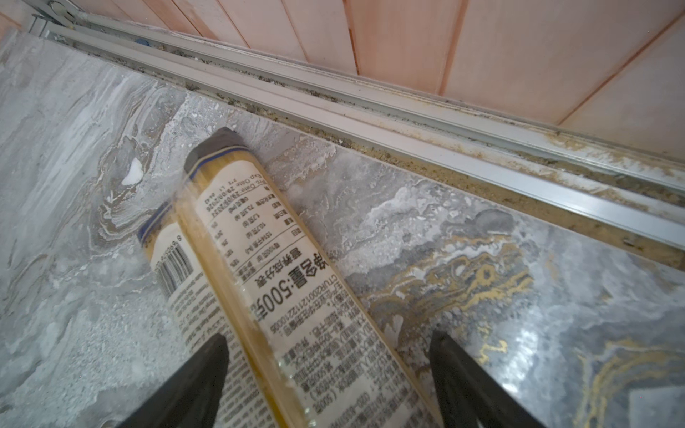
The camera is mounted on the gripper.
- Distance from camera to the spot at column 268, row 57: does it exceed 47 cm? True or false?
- false
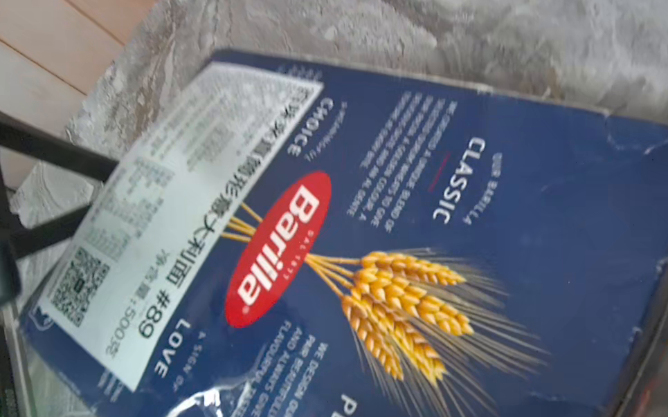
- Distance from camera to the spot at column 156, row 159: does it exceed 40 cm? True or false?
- false
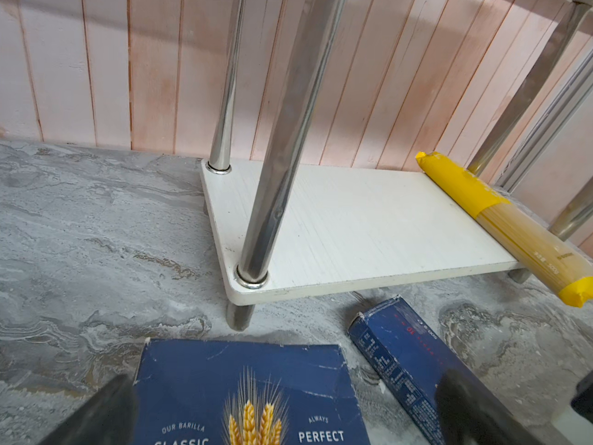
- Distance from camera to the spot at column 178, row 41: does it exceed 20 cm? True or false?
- true
